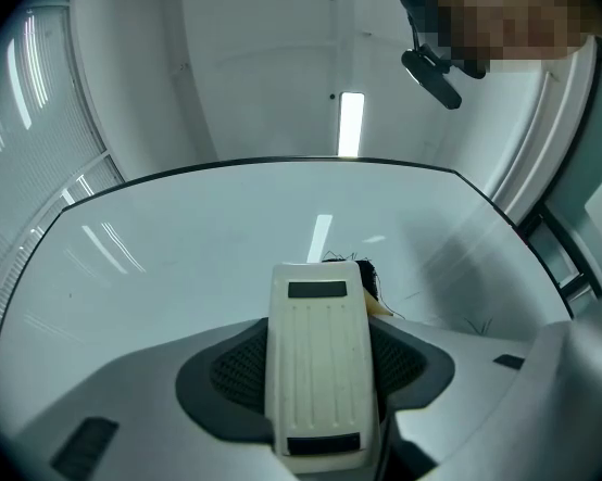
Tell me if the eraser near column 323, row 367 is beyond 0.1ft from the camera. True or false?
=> True
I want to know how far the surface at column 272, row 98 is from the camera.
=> Around 4.3ft
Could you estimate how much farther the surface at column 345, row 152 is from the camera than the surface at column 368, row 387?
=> Around 4.5ft
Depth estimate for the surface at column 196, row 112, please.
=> Around 4.3ft
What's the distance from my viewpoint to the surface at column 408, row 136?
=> Around 5.4ft
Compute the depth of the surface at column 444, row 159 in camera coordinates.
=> Around 5.4ft
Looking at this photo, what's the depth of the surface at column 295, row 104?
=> Around 4.5ft
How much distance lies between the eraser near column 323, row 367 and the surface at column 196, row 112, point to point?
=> Around 7.2ft
